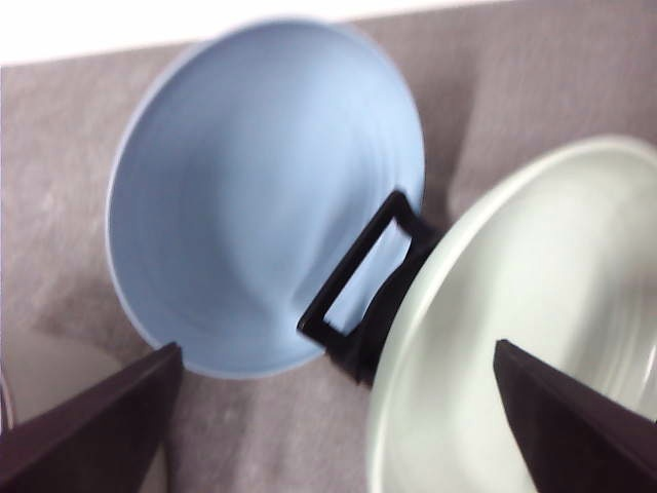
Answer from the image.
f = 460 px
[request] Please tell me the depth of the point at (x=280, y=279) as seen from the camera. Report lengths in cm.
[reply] 29.7 cm
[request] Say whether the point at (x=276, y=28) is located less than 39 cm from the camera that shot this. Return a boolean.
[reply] true
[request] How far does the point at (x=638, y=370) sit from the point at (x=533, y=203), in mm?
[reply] 132 mm
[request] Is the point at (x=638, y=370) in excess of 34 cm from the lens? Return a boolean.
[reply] false
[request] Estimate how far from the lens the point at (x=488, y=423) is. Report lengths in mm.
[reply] 218 mm
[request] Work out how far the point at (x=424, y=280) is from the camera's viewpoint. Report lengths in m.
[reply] 0.147 m
